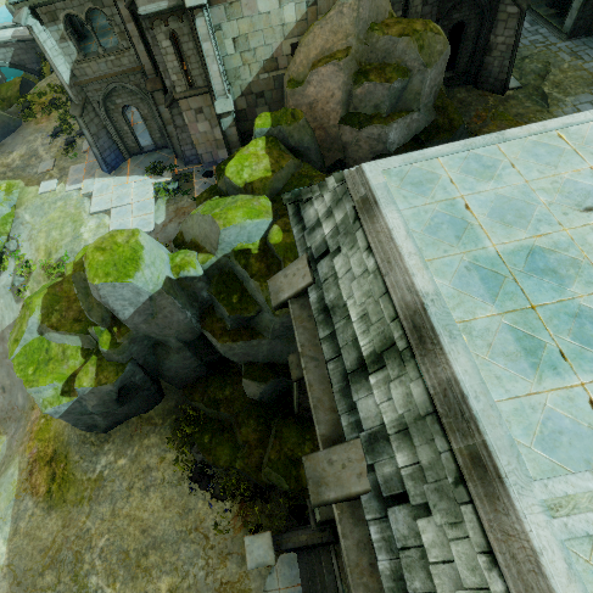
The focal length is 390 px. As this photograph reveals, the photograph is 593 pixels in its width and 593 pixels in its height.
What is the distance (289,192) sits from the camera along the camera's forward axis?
8584mm

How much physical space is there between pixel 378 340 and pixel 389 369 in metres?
0.46

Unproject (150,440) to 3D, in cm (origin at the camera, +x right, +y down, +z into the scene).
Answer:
(-644, 622, 1698)

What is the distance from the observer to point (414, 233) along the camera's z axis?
594cm

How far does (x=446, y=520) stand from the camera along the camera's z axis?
15.6ft

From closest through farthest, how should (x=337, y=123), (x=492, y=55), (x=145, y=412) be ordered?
1. (x=337, y=123)
2. (x=145, y=412)
3. (x=492, y=55)

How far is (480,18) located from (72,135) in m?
24.2

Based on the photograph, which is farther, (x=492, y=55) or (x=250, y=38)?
(x=492, y=55)

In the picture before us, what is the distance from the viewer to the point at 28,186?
70.3 ft

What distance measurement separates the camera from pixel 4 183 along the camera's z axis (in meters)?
22.2

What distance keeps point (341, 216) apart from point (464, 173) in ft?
6.80

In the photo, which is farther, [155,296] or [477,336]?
[155,296]

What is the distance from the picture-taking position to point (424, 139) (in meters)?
15.9

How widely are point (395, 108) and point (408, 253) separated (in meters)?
11.8

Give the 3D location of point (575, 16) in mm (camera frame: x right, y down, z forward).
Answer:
(16064, -16320, 22983)

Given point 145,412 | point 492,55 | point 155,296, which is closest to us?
point 155,296

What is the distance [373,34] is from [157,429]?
711 inches

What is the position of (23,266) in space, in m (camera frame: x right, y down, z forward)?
(-14.39, -1.62, 19.28)

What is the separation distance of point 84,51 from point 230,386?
17.6 m

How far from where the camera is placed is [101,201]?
19.7m

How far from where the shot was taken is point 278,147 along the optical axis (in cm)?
1448

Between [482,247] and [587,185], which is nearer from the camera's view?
[482,247]

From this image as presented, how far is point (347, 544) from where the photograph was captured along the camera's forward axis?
5.66 m
